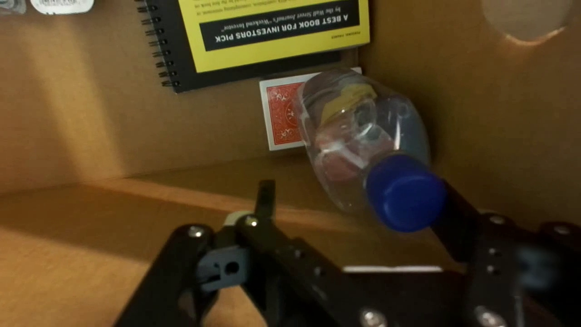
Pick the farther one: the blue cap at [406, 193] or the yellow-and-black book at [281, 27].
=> Of the blue cap at [406, 193] and the yellow-and-black book at [281, 27], the one farther from the camera is the yellow-and-black book.
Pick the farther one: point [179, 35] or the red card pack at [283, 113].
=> Of point [179, 35] and the red card pack at [283, 113], the one farther from the camera is the red card pack at [283, 113].
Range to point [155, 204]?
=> Seen from the camera, point [155, 204] lies at a depth of 26.2 centimetres.
